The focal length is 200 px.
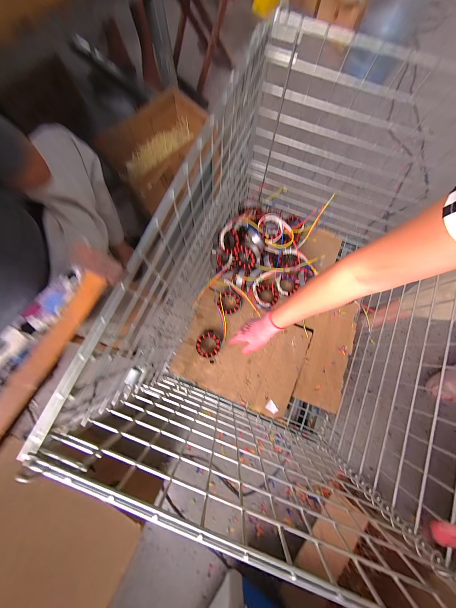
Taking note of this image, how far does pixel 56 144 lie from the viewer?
53.0 centimetres

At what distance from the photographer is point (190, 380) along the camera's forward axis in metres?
0.70

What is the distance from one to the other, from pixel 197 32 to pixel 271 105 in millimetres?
1062

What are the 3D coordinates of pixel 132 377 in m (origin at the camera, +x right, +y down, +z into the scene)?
(-0.220, 0.168, 0.459)

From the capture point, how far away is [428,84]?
37.0 cm

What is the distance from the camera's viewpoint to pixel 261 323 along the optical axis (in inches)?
18.04

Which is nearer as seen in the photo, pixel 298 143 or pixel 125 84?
pixel 298 143

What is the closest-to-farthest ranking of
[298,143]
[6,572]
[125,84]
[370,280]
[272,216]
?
[370,280]
[6,572]
[298,143]
[272,216]
[125,84]

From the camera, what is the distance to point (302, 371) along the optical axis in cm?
71.3

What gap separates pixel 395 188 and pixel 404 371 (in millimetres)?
491

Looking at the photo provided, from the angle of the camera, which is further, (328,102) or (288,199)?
(288,199)

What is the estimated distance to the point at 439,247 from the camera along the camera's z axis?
20.6 centimetres

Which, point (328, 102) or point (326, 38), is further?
point (328, 102)

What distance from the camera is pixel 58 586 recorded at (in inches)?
13.83

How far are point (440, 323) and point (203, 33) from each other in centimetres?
165.3

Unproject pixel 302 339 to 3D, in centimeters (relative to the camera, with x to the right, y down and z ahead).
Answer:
(27.4, 13.1, 73.5)

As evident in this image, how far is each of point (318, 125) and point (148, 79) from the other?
4.419 ft

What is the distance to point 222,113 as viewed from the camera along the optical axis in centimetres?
34.7

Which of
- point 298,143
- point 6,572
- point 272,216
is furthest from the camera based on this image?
point 272,216

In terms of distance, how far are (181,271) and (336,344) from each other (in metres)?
0.61

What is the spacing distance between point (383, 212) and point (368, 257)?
0.53 m

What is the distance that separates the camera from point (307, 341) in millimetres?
733

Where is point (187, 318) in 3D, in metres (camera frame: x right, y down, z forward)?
(-0.143, 0.050, 0.712)
